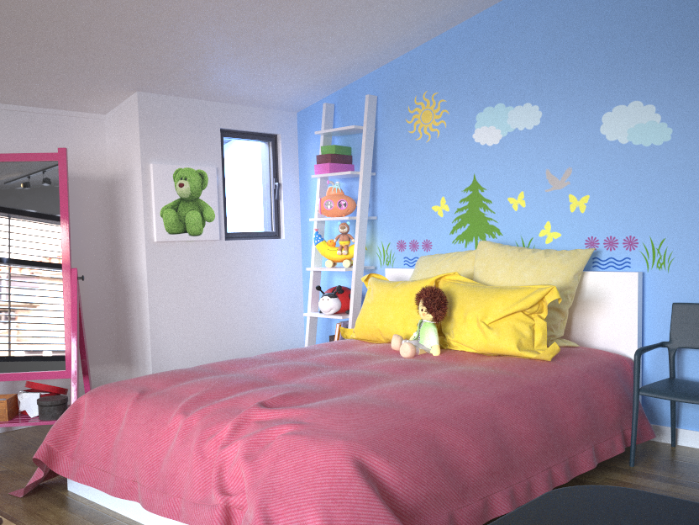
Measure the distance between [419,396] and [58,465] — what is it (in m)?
1.42

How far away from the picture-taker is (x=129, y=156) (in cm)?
430

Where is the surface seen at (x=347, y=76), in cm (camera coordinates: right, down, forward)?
(-1, -113, 462)

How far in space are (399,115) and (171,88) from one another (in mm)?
1324

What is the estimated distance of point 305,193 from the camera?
16.6 feet

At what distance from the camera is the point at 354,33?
4.02 meters

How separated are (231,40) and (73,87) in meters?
0.90

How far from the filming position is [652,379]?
3502 millimetres

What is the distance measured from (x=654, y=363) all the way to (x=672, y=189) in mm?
815

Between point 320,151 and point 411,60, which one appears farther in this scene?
point 320,151

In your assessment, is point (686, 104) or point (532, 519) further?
point (686, 104)

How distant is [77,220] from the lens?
14.2 ft

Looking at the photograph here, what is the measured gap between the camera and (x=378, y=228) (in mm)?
4640

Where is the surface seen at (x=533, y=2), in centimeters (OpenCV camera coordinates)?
(94, -132, 385)

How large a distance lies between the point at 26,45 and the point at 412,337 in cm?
223

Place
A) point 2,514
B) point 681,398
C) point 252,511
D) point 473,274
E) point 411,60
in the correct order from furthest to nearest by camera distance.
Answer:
1. point 411,60
2. point 473,274
3. point 681,398
4. point 2,514
5. point 252,511

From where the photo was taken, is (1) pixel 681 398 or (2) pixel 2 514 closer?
(2) pixel 2 514

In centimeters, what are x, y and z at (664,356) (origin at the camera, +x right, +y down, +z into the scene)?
(148, 44, 346)

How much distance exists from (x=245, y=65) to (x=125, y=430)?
2.25 m

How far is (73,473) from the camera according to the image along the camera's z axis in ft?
9.09

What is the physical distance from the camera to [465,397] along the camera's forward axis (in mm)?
2601

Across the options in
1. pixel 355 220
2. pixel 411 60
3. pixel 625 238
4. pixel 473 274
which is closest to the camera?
pixel 625 238

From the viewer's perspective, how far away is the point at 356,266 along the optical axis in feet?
14.6
